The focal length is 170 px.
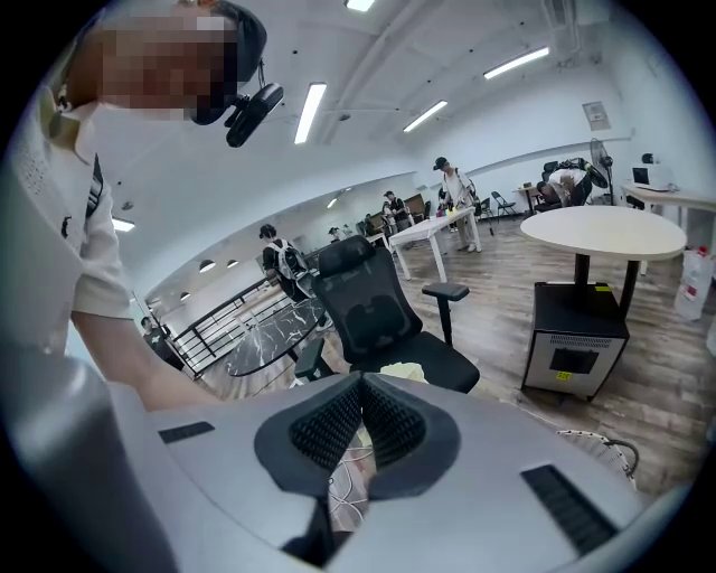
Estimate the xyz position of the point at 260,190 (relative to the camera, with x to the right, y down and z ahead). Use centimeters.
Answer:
(-234.1, -225.9, 323.0)

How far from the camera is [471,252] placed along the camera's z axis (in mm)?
2890

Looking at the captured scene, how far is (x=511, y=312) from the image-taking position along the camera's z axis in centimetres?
126.9

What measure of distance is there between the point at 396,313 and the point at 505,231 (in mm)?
4087

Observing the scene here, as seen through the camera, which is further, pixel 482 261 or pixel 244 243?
pixel 244 243

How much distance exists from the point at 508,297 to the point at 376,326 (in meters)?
1.58

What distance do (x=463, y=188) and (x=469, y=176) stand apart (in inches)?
108.76

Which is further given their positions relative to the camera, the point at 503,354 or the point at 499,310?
the point at 499,310

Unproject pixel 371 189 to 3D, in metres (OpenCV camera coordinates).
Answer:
(0.401, -3.486, 5.438)

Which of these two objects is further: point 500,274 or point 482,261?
point 482,261

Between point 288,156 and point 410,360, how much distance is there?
485.8 centimetres

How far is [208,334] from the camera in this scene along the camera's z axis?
3.77 m

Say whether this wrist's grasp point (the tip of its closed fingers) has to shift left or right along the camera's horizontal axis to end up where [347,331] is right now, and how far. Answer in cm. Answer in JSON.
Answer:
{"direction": "left", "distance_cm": 7.4}

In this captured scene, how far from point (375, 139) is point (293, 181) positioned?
121.12 inches

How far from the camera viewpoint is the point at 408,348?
2.712ft

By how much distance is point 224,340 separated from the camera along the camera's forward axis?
3.86 meters

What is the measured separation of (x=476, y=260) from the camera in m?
2.54

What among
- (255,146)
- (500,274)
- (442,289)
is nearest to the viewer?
(442,289)

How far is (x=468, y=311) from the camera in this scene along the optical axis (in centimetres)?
160.0

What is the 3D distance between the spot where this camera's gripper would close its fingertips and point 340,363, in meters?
1.89

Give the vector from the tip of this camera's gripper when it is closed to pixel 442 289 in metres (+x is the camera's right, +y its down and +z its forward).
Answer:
(0.343, -0.047, 0.542)

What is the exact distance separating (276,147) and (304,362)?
190.97 inches

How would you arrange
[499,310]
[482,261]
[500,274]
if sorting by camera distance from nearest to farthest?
[499,310], [500,274], [482,261]

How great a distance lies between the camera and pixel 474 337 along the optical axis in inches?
50.62

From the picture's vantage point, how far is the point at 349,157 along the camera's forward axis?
13.258 ft

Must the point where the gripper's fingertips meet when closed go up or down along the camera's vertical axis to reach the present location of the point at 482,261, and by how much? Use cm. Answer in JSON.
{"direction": "up", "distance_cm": 48.8}

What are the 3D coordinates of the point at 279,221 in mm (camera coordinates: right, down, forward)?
(-2504, -2051, 4643)
